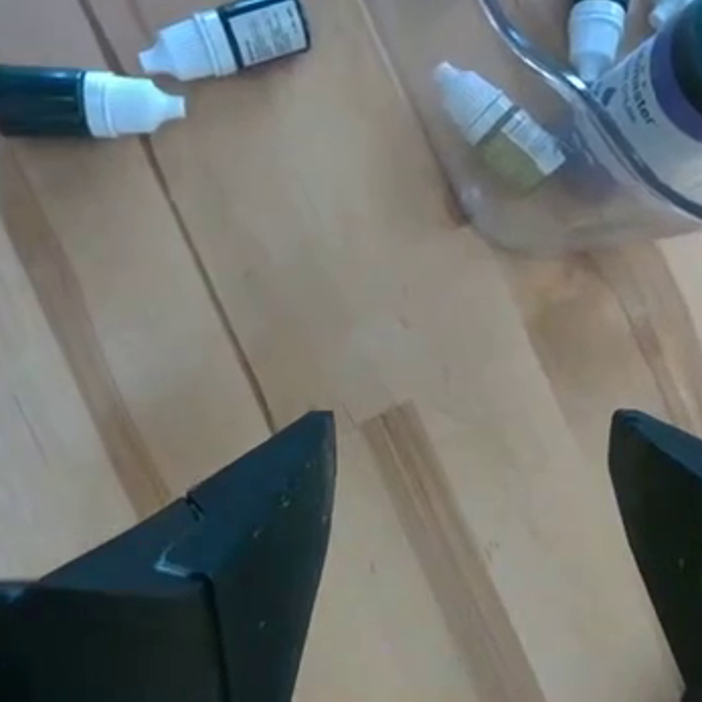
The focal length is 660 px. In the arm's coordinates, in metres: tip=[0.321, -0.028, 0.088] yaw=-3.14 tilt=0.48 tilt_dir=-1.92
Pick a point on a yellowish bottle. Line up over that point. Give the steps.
Yellowish bottle: pixel (494, 128)
Spot straight below the gripper: (403, 423)
Gap right in the image ≈ 0.024 m
Gap up in the image ≈ 0.090 m
Image right, in the arm's axes = (cos(yaw), sin(yaw)) = (cos(-3.14), sin(-3.14)) = (-1.000, -0.002)
Image up, in the arm's axes = (-sin(yaw), cos(yaw)) = (0.002, -1.000)
Move = gap right × image right + gap up × image up = 0.024 × (-1.000, -0.002) + 0.090 × (0.002, -1.000) = (-0.024, -0.090) m
Target = tip + move = (0.321, -0.028) + (-0.024, -0.090) = (0.297, -0.118) m
Length of the move = √((-0.024)² + (-0.090)²) = 0.093 m
Lined up already (within 0.02 m)? 0.093 ≥ 0.02, so no
